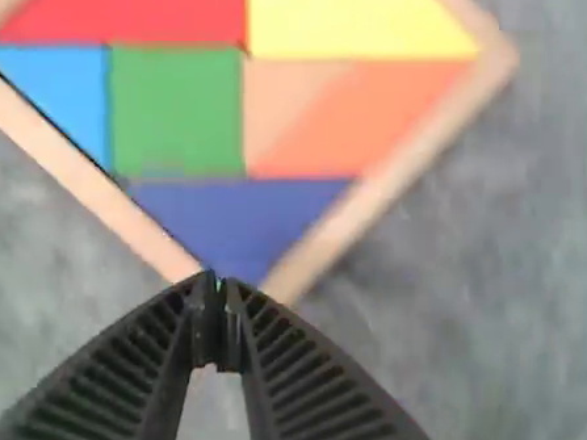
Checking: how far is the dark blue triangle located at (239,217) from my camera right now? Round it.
0.16 metres.
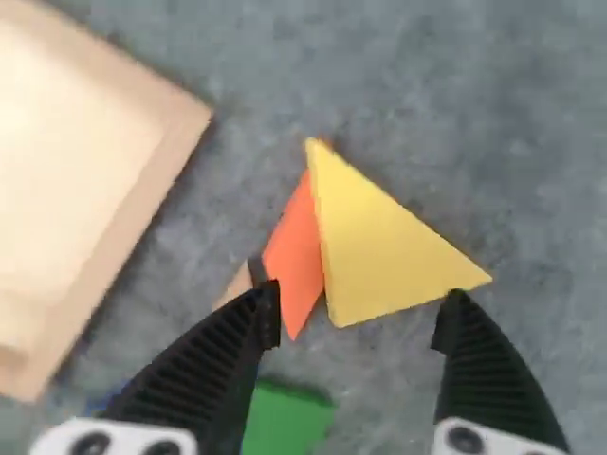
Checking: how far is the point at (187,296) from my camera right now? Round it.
0.16 metres.
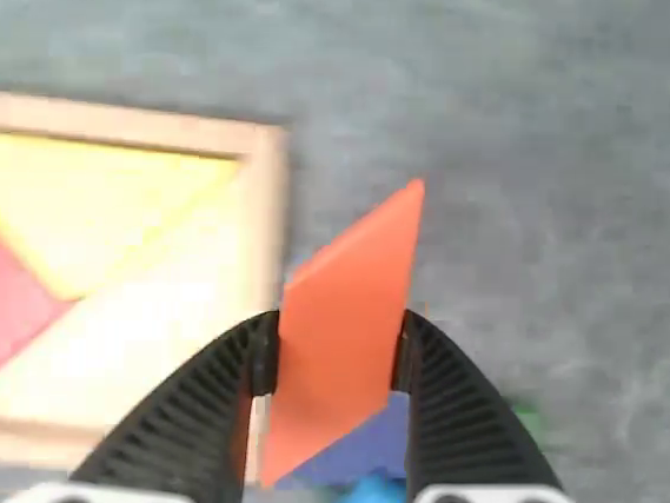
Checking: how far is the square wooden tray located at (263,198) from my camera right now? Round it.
0.16 metres.
